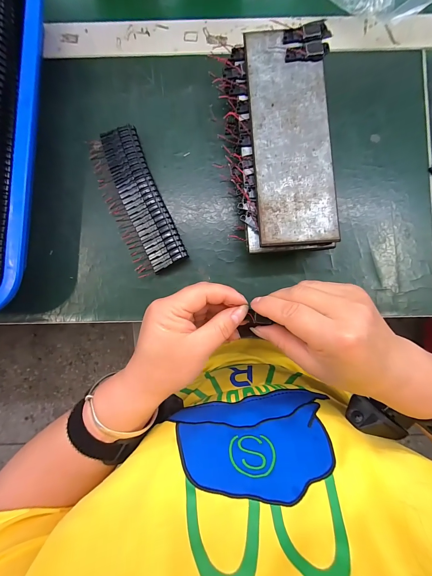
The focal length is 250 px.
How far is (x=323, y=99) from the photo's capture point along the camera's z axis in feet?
0.758

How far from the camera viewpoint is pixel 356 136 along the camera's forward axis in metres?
0.278

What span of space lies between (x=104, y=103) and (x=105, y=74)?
32mm

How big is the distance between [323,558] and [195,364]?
14.3 centimetres

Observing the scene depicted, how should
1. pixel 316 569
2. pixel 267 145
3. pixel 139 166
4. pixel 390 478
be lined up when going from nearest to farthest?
1. pixel 316 569
2. pixel 390 478
3. pixel 267 145
4. pixel 139 166

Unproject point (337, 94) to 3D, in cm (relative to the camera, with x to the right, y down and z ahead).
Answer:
(13.3, -21.3, 27.7)

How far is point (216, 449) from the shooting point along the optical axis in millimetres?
208

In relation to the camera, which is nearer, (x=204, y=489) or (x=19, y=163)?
(x=204, y=489)

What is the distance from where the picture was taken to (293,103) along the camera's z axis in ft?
0.759

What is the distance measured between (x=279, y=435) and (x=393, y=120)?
1.144 feet

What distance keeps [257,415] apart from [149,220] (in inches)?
8.59

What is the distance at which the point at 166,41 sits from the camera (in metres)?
0.284

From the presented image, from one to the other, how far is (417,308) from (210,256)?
8.86 inches

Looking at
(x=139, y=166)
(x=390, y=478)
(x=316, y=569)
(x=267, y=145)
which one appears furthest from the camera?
(x=139, y=166)

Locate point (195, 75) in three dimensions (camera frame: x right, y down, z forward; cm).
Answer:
(-2.3, -23.7, 28.1)

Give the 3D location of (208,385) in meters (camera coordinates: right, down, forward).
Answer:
(-0.009, 0.120, 0.311)

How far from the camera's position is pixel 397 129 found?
0.278 metres

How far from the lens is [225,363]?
37.5cm

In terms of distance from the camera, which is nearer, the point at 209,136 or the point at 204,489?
the point at 204,489

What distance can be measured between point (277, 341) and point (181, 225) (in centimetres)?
15.5

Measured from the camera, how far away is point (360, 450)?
0.201 metres

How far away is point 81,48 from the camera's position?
282mm

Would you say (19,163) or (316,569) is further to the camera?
(19,163)
